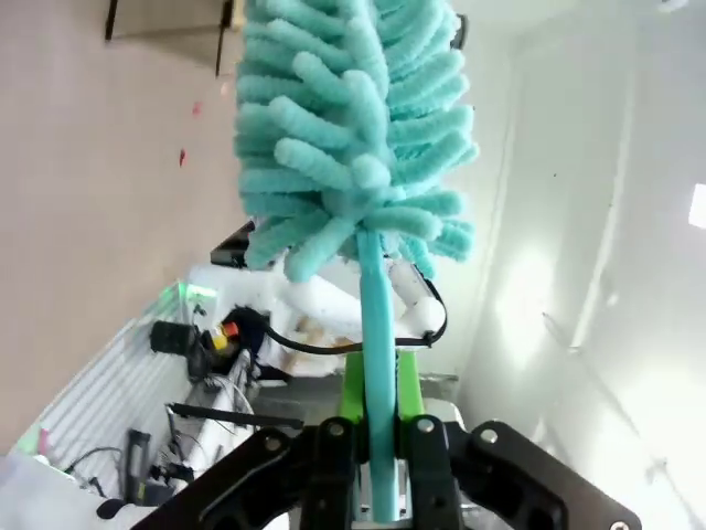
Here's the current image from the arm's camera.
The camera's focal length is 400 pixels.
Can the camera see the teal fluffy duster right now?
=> Yep
